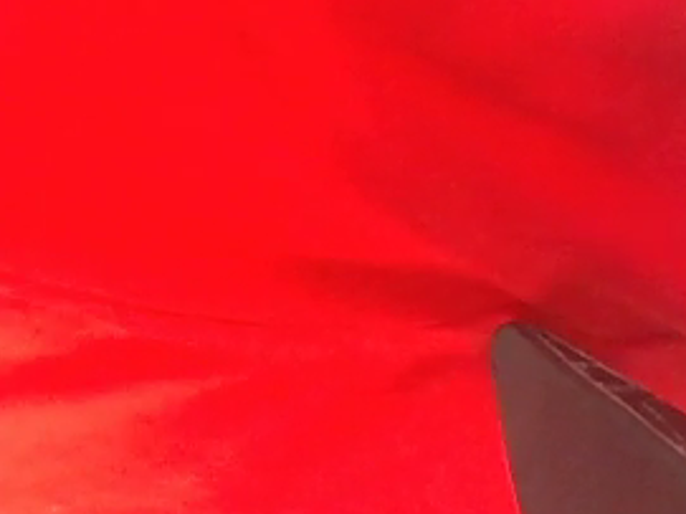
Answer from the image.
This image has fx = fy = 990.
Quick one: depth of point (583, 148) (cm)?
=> 14.5 centimetres
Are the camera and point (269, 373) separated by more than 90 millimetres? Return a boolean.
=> true
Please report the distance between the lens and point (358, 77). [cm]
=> 14.8 centimetres
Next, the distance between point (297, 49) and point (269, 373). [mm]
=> 65 millimetres
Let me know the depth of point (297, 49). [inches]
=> 5.9 inches
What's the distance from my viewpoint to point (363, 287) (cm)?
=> 16.6 centimetres
